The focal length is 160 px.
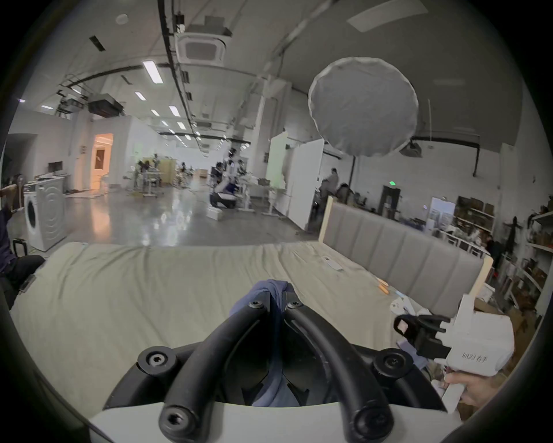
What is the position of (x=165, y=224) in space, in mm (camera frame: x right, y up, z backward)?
(-1878, -42, -2365)

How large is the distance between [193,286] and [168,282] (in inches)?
4.37

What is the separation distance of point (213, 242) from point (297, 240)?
1.294 m

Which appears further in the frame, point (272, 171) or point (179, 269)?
point (272, 171)

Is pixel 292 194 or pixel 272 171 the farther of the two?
pixel 272 171

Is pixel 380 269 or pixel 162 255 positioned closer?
pixel 162 255

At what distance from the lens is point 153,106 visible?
14.622 ft

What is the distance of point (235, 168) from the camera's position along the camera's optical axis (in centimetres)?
382.4

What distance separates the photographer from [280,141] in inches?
153.40

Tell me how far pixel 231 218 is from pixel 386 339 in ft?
10.478

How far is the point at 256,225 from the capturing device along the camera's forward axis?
3054mm

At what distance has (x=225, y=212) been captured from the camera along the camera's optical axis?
368.6cm

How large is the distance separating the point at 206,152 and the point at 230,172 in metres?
3.833

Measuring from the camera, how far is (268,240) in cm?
249.4

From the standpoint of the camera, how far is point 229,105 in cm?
598.8

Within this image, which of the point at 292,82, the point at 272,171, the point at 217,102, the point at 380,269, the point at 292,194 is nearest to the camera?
the point at 380,269

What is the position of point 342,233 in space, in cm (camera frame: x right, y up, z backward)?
(46.5, -7.7, -110.5)

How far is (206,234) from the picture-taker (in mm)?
2332

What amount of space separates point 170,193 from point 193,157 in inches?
91.53

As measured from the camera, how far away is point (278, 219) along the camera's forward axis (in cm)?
381.6

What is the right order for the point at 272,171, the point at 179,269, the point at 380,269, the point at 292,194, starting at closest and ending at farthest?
the point at 179,269, the point at 380,269, the point at 292,194, the point at 272,171

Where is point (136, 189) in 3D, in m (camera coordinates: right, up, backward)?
(-4.962, 1.166, -4.338)

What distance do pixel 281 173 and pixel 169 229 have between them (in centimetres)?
278.1
